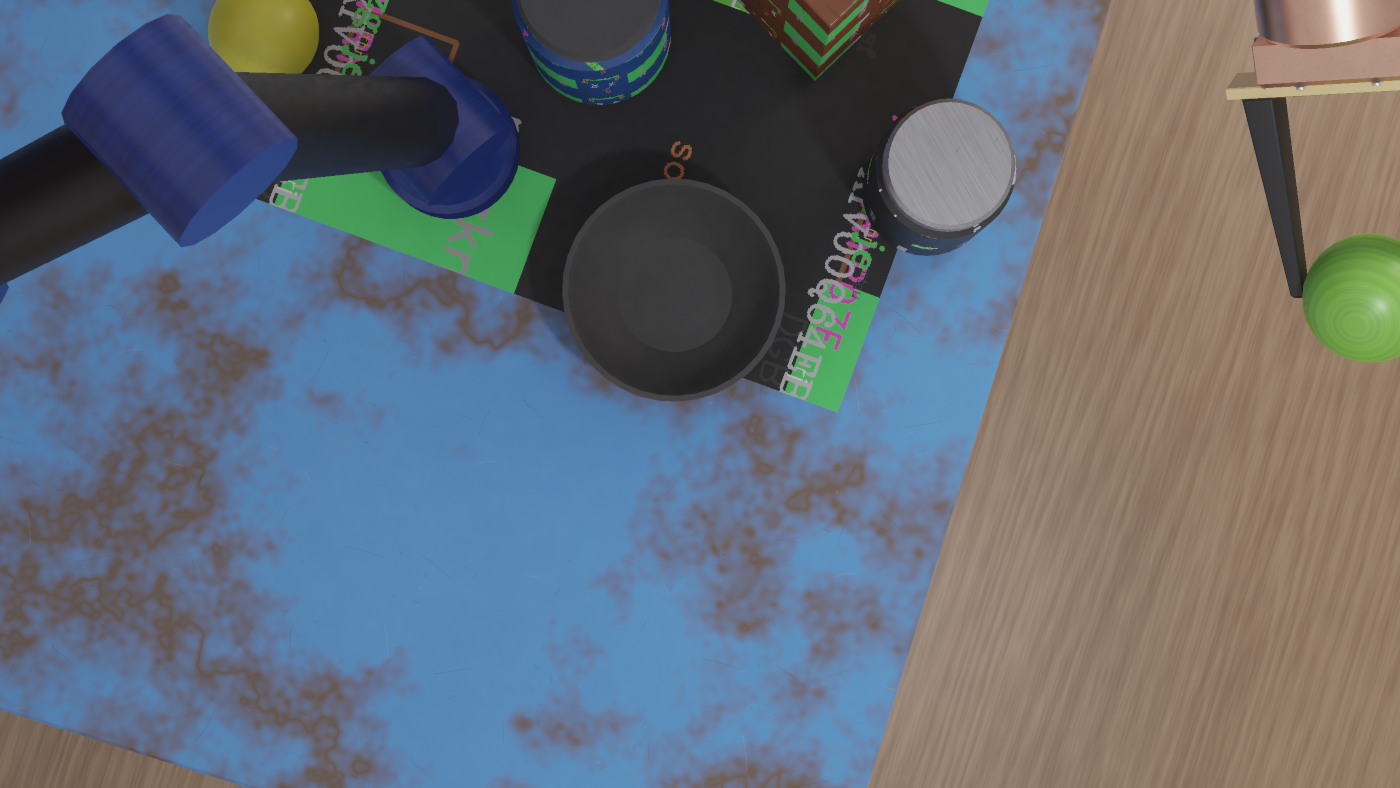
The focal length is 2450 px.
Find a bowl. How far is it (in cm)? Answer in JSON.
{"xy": [673, 290], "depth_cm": 128.8}
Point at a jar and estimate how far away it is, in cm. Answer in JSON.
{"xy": [938, 176], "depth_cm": 116.7}
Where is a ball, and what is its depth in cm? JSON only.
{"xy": [264, 34], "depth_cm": 124.0}
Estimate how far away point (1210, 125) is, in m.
2.045
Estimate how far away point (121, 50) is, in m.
0.832
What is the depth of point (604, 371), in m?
1.250
